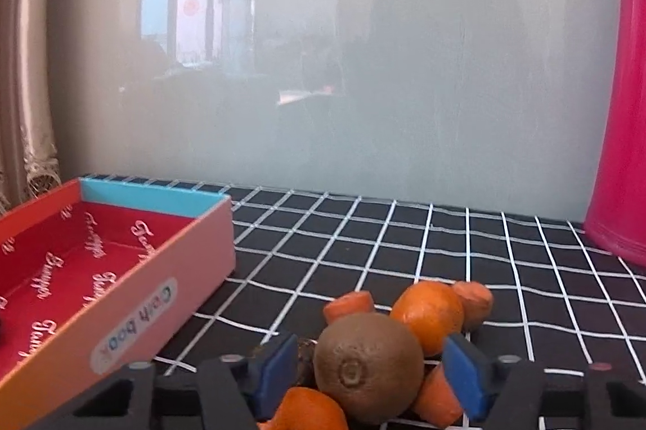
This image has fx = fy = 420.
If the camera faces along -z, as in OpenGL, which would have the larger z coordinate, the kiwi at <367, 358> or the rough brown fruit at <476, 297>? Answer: The kiwi.
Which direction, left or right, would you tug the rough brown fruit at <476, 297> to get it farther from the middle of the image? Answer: Right.
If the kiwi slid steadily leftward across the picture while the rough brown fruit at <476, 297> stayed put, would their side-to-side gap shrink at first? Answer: No.
